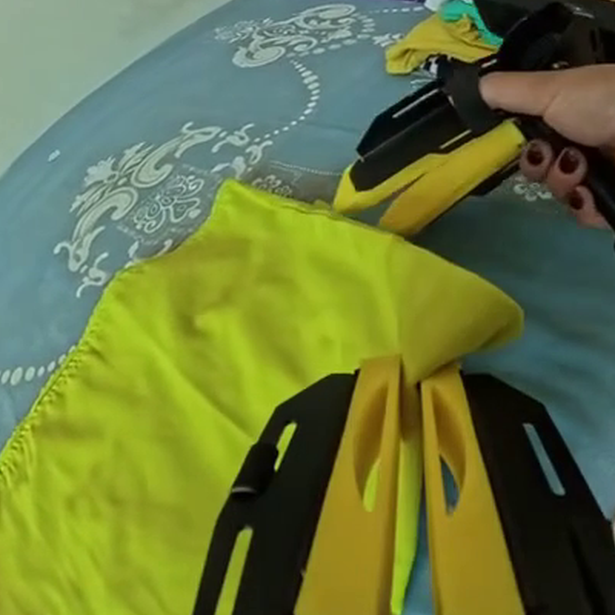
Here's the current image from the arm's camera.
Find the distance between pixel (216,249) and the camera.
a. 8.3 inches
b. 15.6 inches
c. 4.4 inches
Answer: b
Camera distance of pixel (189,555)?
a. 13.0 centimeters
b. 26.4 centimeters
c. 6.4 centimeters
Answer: b
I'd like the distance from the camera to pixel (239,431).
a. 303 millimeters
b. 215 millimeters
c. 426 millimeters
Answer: a
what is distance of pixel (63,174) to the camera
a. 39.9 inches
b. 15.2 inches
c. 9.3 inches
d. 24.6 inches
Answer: d
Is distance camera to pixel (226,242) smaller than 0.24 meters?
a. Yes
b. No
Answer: b
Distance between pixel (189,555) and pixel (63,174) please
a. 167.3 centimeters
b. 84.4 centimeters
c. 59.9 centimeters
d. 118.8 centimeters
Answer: c
